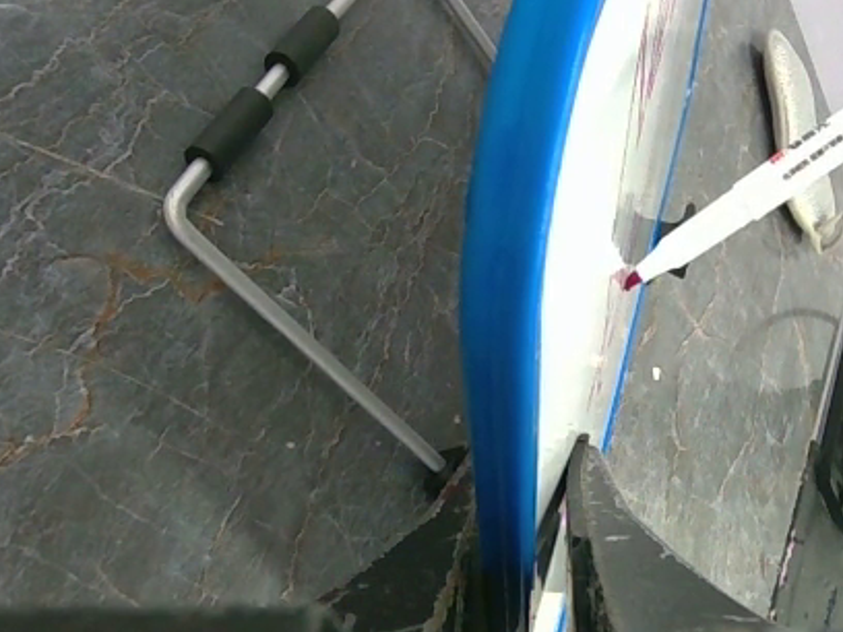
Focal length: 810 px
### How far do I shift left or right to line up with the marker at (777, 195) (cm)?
right: 5.6 centimetres

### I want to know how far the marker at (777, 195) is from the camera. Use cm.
about 18.3 centimetres

